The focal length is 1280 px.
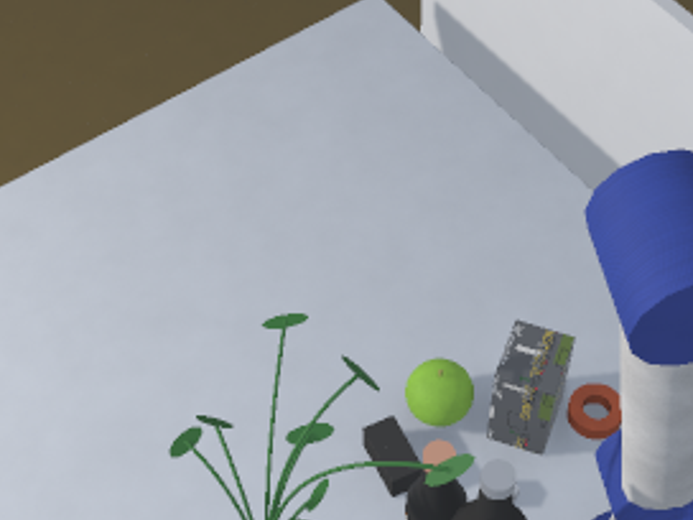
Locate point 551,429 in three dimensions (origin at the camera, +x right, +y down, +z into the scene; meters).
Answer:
(0.230, 0.190, 1.414)

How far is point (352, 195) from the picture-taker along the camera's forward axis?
1.638 meters

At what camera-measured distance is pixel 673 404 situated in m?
0.946

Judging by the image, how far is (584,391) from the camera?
1428 millimetres

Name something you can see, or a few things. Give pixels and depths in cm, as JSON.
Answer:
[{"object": "block", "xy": [391, 447], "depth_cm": 137.0}]

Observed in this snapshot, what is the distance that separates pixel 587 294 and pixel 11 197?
0.728 m

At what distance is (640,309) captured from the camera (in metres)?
0.810

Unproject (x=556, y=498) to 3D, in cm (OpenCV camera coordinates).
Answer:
(23.0, 25.9, 136.7)

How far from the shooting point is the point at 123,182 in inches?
65.42

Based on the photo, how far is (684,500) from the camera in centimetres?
108.8

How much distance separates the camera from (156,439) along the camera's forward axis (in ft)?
4.691

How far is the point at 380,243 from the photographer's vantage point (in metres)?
1.590
